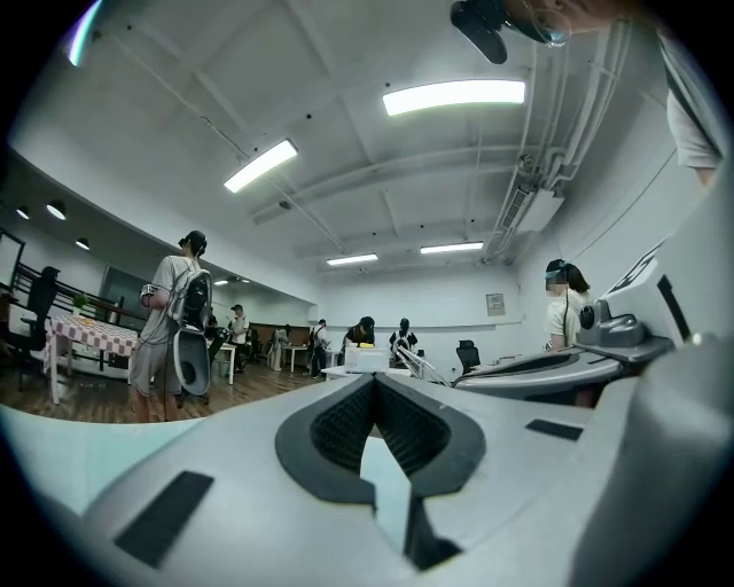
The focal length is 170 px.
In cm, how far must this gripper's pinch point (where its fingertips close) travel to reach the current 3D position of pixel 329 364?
471.2

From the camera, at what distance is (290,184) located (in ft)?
8.21

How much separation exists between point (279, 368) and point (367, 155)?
5.38 metres

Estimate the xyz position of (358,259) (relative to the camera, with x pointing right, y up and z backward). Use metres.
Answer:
(-0.218, 0.640, -3.640)

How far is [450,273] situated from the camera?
4.17 m

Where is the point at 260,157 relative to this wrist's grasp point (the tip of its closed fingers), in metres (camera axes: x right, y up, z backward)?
(-1.122, 1.422, -1.247)

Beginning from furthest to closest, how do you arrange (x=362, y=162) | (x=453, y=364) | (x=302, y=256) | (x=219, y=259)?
(x=302, y=256) > (x=453, y=364) > (x=219, y=259) > (x=362, y=162)

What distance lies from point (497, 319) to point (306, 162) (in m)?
4.99

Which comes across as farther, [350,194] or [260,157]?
[350,194]

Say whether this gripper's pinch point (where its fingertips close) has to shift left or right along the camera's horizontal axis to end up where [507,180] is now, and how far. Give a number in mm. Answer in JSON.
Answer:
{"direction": "right", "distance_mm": 2194}

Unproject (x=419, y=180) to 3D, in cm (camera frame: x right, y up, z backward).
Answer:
(78.6, 170.2, -237.8)

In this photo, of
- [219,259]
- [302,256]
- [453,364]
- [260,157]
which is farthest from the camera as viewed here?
[302,256]

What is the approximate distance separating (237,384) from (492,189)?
565.8 cm

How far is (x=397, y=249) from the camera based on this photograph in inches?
155.27

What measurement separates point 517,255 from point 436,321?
2.58 meters

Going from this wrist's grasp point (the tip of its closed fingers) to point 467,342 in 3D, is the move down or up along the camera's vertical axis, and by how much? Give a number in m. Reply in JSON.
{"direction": "down", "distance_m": 0.953}

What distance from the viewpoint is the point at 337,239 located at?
156.93 inches

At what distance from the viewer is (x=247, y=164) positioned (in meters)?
1.41

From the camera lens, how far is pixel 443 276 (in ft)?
13.80

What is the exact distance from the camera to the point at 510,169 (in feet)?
5.41

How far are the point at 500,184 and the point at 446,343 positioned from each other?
3.45 metres

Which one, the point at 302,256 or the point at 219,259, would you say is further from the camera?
the point at 302,256

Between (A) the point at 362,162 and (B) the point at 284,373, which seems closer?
(A) the point at 362,162

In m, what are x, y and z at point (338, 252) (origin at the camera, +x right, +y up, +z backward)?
(-0.744, 0.923, -4.233)

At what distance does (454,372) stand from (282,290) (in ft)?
14.98

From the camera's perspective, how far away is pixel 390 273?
4680mm

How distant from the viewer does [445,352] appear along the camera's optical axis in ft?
12.40
